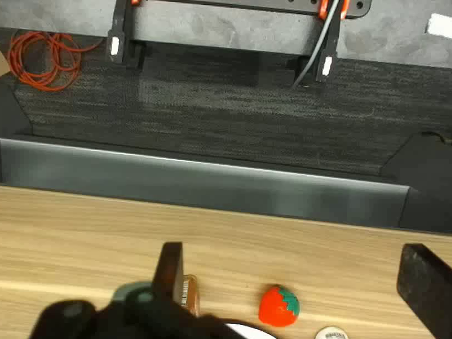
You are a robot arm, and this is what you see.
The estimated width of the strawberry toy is 46 mm.
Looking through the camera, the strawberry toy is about 461 mm away.
